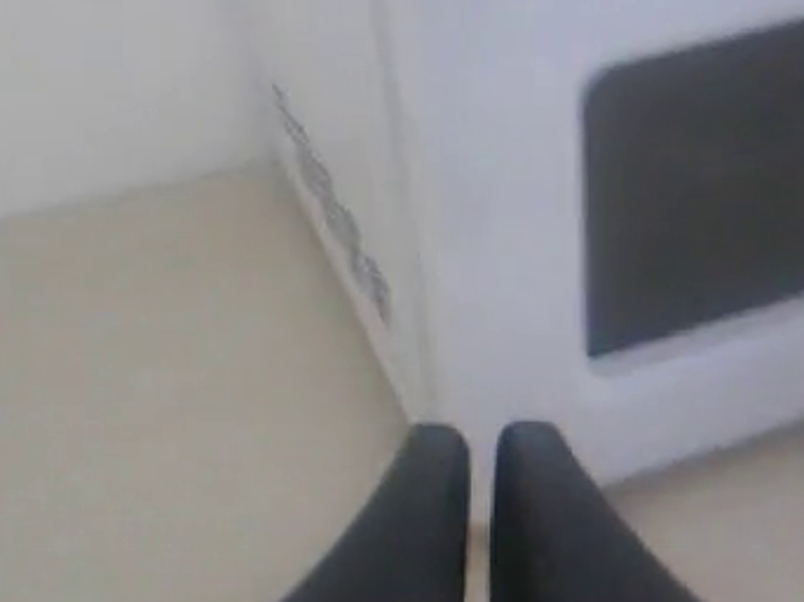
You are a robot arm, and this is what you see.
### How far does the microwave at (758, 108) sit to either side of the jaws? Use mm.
Right by 85 millimetres

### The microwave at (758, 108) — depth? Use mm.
379 millimetres

